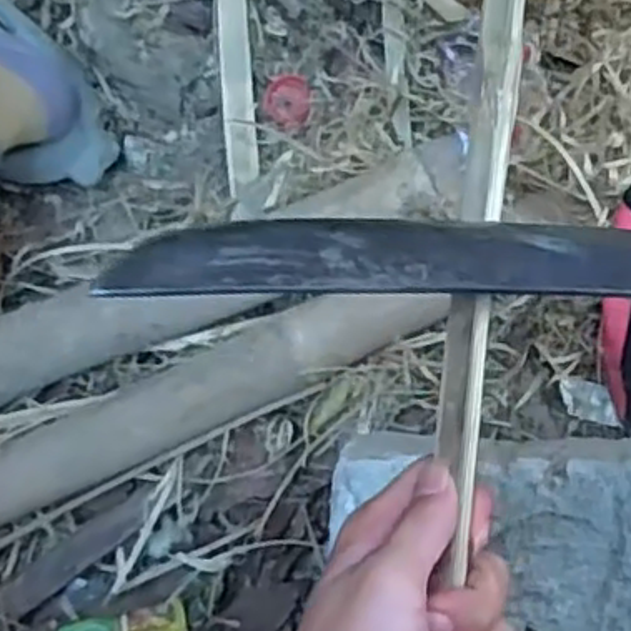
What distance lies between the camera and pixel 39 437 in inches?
25.13

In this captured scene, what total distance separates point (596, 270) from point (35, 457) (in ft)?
1.345

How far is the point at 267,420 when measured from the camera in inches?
25.23

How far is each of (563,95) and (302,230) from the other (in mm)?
295

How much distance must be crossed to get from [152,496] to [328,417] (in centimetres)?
12.1

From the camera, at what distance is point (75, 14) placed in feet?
2.272

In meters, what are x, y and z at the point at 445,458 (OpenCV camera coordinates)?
(0.050, 0.054, 0.366)

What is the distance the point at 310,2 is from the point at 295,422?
0.933 ft

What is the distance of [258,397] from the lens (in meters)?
0.606

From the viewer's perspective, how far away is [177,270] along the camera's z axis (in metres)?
0.337

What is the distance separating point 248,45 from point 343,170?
4.87 inches

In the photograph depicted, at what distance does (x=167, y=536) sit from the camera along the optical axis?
0.655m

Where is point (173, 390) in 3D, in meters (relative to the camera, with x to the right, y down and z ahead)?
(-0.083, 0.046, 0.619)

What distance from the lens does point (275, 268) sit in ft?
1.132

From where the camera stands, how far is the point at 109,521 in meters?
0.649

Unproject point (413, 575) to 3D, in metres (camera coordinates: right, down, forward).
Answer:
(0.034, 0.088, 0.328)

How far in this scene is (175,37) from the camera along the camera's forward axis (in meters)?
0.693
